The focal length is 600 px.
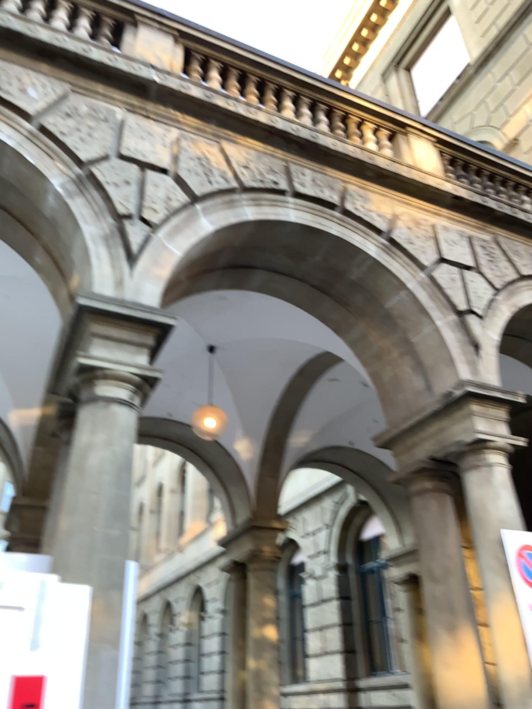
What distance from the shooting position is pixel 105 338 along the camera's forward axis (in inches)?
142

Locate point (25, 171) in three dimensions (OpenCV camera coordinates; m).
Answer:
(-1.68, -1.23, 4.17)

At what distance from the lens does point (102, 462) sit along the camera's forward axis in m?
3.21

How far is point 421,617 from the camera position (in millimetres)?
4875

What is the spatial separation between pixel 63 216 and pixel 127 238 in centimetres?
47

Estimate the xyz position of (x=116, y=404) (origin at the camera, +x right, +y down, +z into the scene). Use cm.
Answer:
(-85, 33, 342)

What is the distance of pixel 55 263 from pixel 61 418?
131 centimetres

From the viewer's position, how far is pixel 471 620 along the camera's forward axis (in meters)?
4.28

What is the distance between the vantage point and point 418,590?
4.96 meters

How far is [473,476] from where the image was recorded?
4523 millimetres

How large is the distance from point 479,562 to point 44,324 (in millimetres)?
3622

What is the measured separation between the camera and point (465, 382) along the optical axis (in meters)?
4.91

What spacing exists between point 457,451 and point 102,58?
13.4ft

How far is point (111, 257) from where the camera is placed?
13.0 feet

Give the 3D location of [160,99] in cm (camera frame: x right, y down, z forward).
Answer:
(-85, -201, 484)

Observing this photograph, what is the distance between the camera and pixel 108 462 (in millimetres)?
3217
